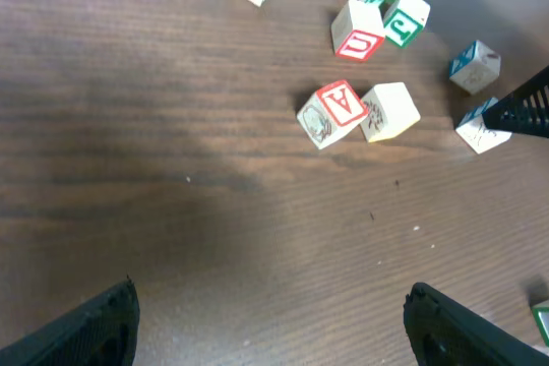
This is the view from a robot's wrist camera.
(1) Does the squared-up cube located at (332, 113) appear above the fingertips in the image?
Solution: Yes.
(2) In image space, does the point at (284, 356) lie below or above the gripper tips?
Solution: Below.
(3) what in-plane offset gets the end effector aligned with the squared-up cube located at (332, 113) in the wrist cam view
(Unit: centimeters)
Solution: 3.8 cm to the right, then 2.0 cm up.
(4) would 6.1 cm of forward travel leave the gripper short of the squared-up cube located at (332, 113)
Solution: Yes.
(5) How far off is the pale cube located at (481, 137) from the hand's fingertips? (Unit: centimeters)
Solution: 27.8 cm.
